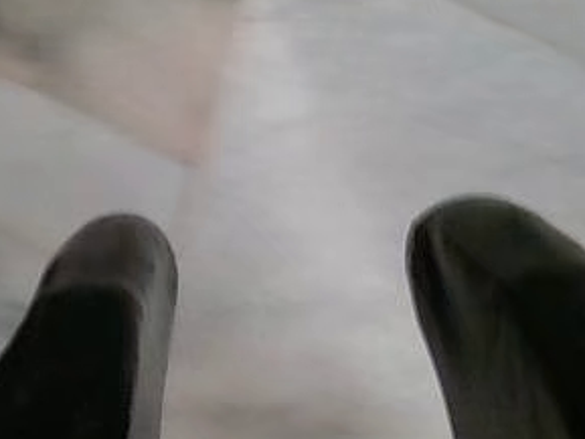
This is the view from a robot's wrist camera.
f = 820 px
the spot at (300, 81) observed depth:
66.0 centimeters
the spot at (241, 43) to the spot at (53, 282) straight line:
60.6 centimeters
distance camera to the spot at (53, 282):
7.9 centimeters
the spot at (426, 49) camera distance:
66.1 centimeters
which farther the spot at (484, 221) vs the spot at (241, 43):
The spot at (241, 43)
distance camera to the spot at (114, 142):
66.5 centimeters
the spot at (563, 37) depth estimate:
66.0 centimeters
